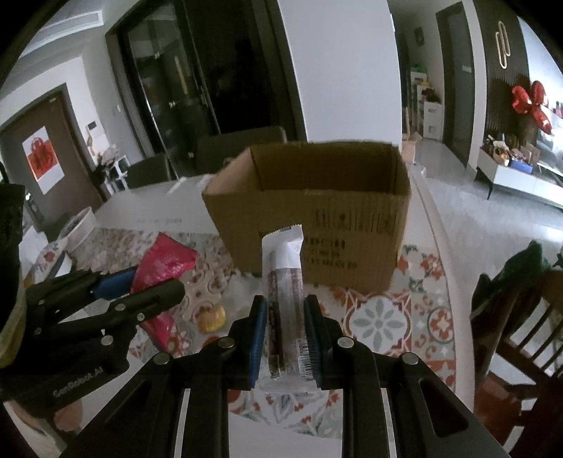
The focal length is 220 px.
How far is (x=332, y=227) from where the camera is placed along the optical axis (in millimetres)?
213

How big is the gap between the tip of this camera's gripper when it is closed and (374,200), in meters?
0.12

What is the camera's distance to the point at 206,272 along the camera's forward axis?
0.36m

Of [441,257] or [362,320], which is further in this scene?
[441,257]

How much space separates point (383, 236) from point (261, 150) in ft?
0.78

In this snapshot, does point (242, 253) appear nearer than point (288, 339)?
No

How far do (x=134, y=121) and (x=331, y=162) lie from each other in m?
2.08

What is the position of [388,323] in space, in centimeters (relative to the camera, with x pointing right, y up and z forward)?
(13.0, -10.1, 23.6)

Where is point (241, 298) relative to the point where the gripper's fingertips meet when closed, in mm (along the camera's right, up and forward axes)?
(-66, -46, 182)

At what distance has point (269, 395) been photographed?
203mm

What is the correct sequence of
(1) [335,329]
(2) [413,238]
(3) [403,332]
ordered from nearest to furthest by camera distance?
(1) [335,329] → (3) [403,332] → (2) [413,238]

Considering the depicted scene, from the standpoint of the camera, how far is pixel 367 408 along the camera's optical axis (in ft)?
0.15

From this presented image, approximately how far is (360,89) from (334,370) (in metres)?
1.32

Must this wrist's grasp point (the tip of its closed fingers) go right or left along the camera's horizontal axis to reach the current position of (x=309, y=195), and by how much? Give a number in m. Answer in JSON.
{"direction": "right", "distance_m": 0.021}

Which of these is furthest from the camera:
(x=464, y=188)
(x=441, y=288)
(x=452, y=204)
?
(x=464, y=188)

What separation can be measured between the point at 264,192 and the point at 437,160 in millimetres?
2734

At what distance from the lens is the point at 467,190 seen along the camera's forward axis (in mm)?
1501

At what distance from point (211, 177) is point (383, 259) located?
2.050 ft

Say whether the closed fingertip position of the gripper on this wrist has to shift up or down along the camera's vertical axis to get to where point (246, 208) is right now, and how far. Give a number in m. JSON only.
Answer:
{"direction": "up", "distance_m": 0.074}

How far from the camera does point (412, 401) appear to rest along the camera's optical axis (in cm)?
4.4

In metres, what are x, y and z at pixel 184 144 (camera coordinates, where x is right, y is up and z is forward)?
(-0.895, 0.872, 1.645)

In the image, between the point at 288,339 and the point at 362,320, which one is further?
the point at 362,320

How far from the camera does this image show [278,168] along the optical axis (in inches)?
13.67

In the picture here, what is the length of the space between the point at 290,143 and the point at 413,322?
1.012 ft

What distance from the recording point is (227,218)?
0.26m

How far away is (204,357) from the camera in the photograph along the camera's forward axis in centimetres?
6.6

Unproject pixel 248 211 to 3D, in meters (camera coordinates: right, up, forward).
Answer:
(-0.041, 0.034, 0.238)
